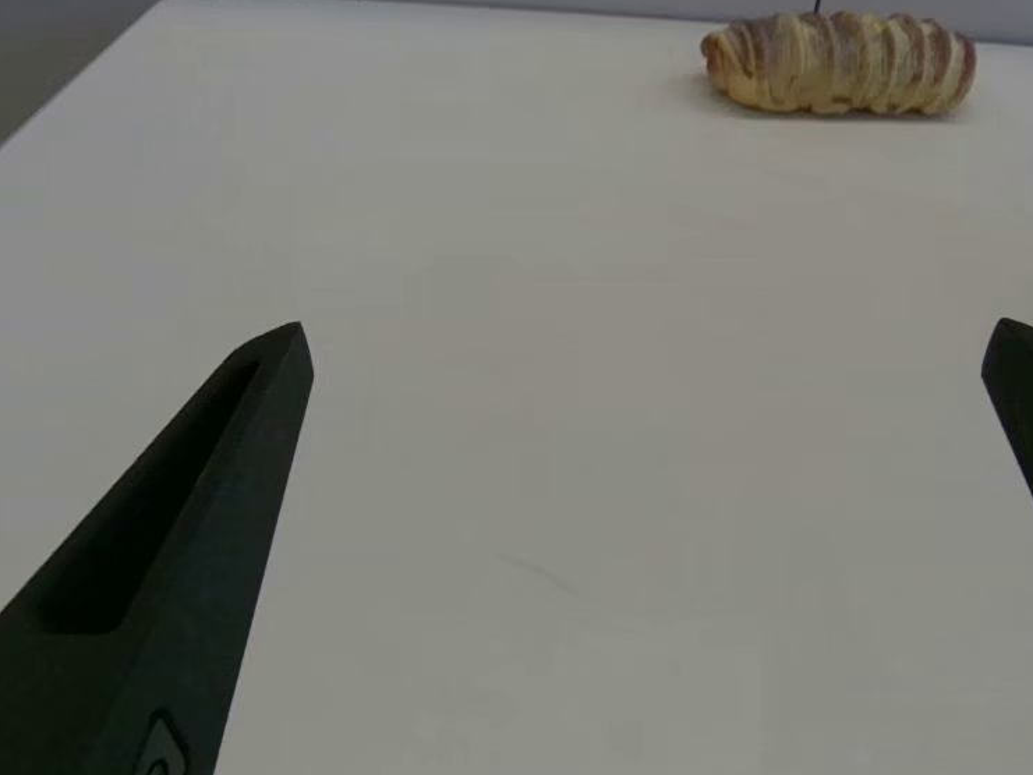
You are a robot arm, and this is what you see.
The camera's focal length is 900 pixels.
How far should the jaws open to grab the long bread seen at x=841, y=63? around 55 mm
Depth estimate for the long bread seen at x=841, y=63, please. around 476 mm
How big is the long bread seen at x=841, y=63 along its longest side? around 148 mm
